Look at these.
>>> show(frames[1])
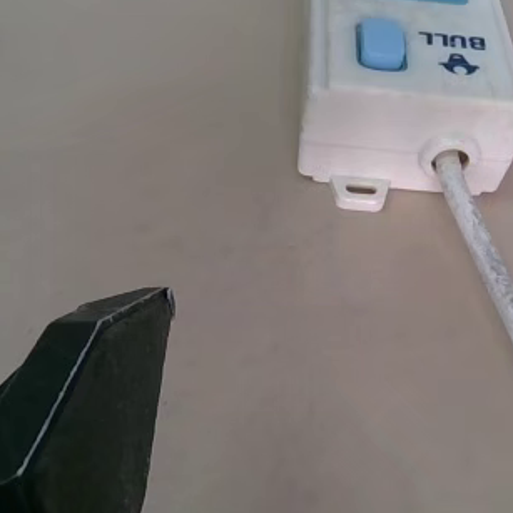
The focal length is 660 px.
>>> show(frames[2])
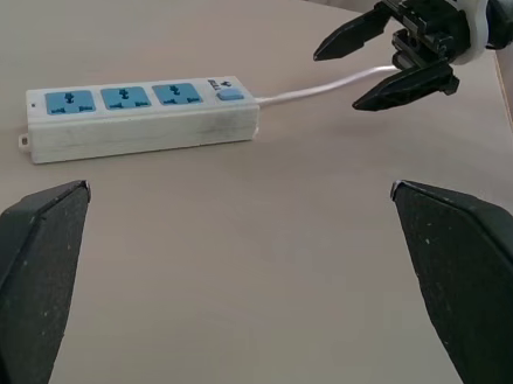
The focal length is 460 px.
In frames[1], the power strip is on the right.
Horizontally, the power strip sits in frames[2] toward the left.
